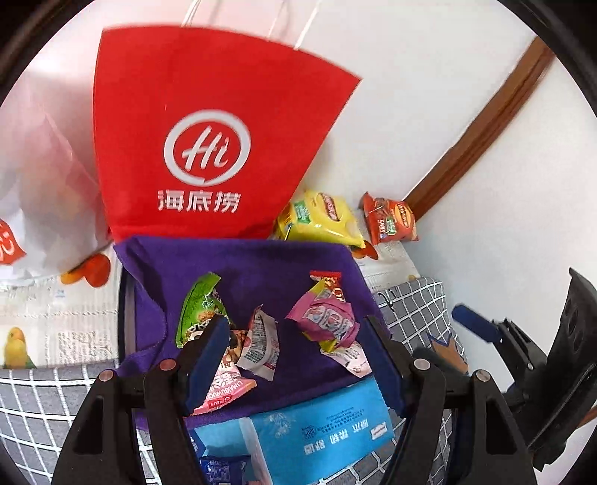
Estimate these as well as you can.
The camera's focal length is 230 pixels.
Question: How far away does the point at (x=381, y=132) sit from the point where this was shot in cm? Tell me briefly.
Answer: Maybe 36.8 centimetres.

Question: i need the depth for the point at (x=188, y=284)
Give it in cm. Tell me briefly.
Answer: 26.1 centimetres, roughly.

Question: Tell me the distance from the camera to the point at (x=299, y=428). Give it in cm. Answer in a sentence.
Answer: It's 16.6 centimetres away.

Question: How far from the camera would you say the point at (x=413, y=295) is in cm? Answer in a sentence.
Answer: The depth is 43.7 centimetres.

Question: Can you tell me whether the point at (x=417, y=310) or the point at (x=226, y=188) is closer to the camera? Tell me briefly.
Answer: The point at (x=226, y=188), I think.

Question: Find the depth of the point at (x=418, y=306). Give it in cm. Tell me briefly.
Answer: About 42.5 centimetres from the camera.

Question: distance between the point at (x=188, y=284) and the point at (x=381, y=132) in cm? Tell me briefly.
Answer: Best guess: 41.8 centimetres.

